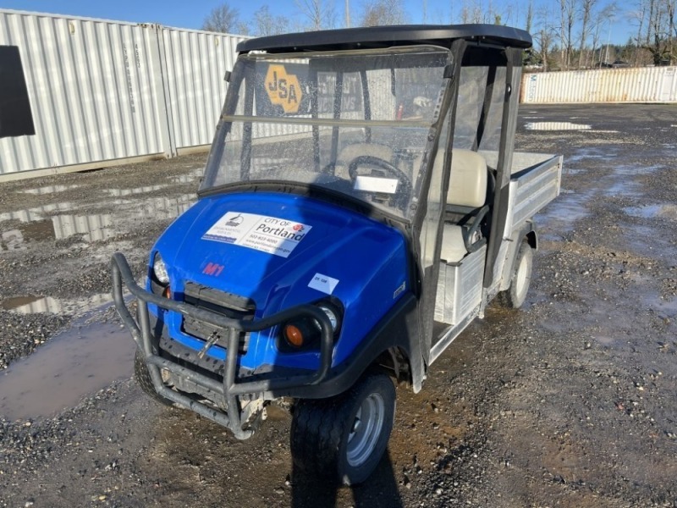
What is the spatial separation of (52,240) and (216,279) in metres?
5.33

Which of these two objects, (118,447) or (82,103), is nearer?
(118,447)

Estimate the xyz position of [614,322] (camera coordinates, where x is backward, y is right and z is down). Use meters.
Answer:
(-4.38, 2.31, 0.57)

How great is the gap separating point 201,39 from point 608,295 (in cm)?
1238

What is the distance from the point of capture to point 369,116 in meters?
2.92

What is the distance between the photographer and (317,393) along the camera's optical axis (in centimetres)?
217

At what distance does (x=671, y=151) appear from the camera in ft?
43.2

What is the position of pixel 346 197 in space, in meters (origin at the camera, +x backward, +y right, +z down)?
(-2.71, 0.04, -0.29)

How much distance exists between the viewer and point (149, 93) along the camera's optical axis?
1271 centimetres

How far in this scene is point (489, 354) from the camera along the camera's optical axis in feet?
12.8

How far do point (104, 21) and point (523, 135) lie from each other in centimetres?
1213

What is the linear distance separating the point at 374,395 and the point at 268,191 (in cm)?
124

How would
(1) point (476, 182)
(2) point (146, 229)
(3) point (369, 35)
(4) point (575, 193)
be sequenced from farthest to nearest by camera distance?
1. (4) point (575, 193)
2. (2) point (146, 229)
3. (1) point (476, 182)
4. (3) point (369, 35)

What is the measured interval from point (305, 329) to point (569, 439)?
1.78 m

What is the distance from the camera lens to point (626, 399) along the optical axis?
3346 millimetres

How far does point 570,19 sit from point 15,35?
52.9 metres

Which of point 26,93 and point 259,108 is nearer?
point 259,108

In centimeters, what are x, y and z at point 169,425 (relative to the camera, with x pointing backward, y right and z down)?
(-311, -100, 102)

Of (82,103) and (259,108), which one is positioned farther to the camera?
(82,103)

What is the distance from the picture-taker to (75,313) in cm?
459

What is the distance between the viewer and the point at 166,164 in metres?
12.7

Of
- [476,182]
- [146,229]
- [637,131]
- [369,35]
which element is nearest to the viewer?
[369,35]

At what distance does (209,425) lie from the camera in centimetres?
311
